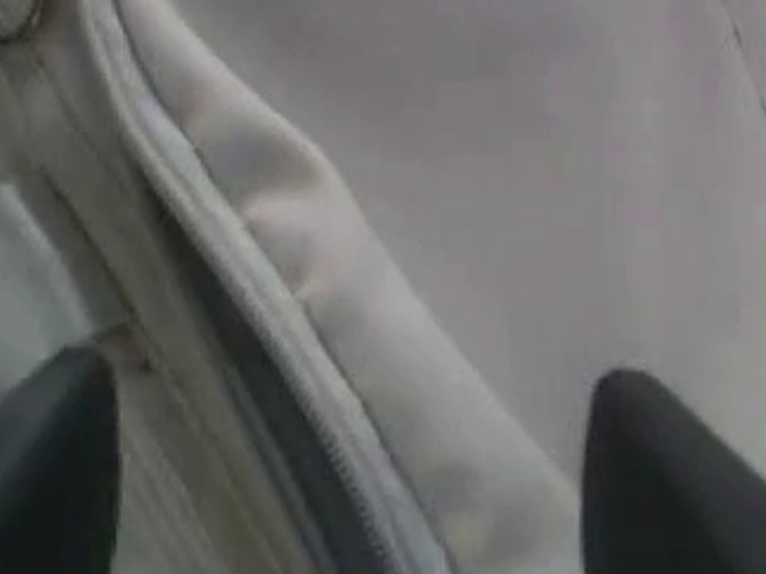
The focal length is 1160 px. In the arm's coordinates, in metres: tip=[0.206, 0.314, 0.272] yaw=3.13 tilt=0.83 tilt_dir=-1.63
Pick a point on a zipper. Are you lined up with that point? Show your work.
Zipper: pixel (313, 497)
Going straight down, the gripper lands at: (322, 553)
Gap right in the picture ≈ -0.002 m
Gap up in the picture ≈ 0.009 m
Picture right, in the arm's axes = (cos(yaw), sin(yaw)) = (cos(3.13), sin(3.13)) = (-1.000, 0.012)
Picture up, in the arm's axes = (-sin(yaw), cos(yaw)) = (-0.012, -1.000)
Move = gap right * picture right + gap up * picture up = -0.002 * (-1.000, 0.012) + 0.009 * (-0.012, -1.000) = (0.002, -0.009) m
Target = tip + move = (0.206, 0.314) + (0.002, -0.009) = (0.208, 0.305) m
Length of the move = sqrt(0.002^2 + (-0.009)^2) = 0.009 m
Lined up (within 0.02 m)? 0.009 < 0.02, so yes
